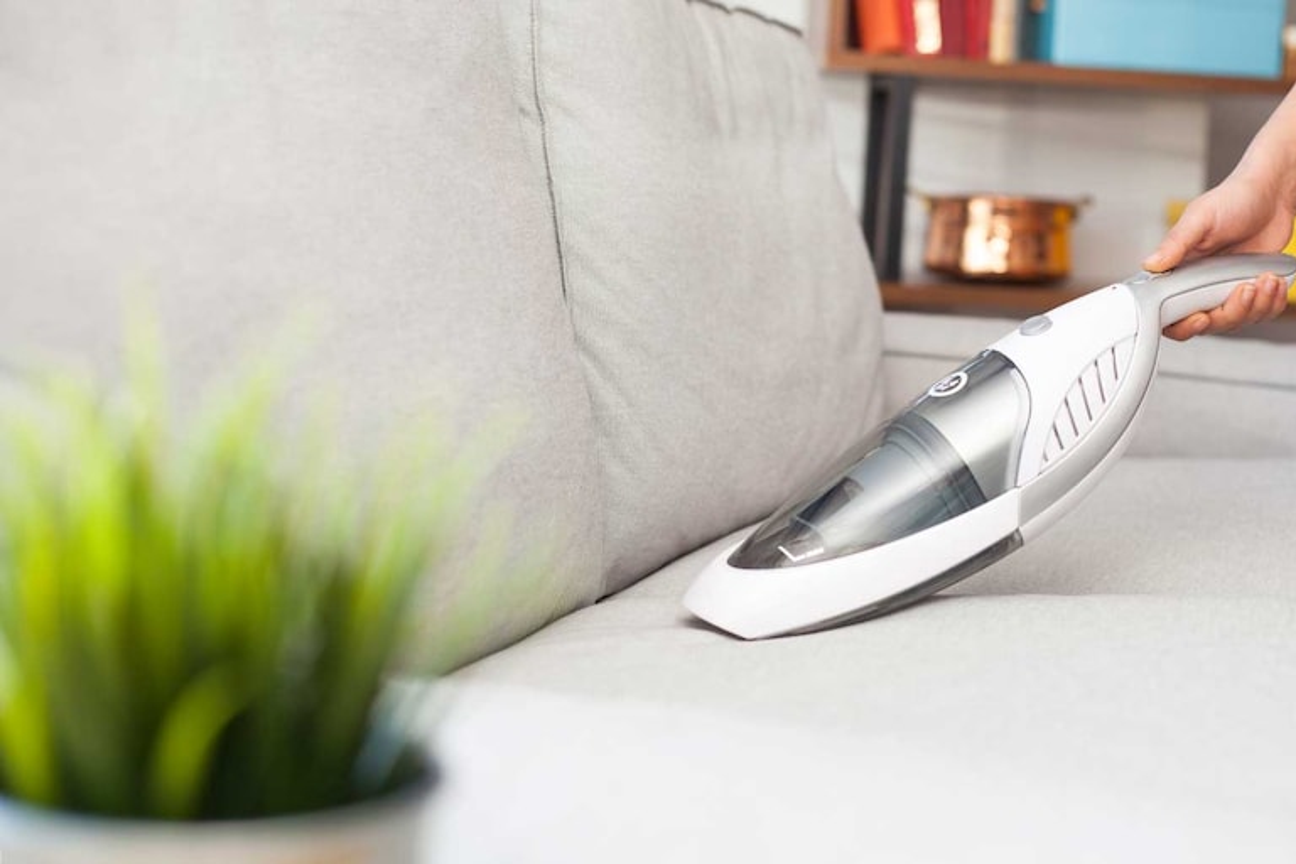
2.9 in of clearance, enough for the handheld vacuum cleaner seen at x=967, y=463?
No
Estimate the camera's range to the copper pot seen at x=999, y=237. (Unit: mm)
3165 mm
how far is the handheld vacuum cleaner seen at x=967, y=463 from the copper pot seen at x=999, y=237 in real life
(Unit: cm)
172.3 cm
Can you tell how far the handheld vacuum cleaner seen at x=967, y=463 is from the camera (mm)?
1467 mm
